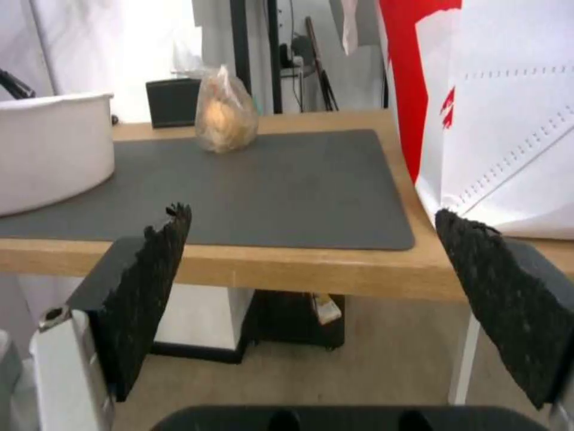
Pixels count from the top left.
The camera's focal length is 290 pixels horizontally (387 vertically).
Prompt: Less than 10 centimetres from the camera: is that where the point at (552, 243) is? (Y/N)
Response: N.

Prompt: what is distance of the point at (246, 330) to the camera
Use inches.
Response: Approximately 50.7 inches.

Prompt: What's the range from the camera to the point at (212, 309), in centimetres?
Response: Approximately 117.9 centimetres.

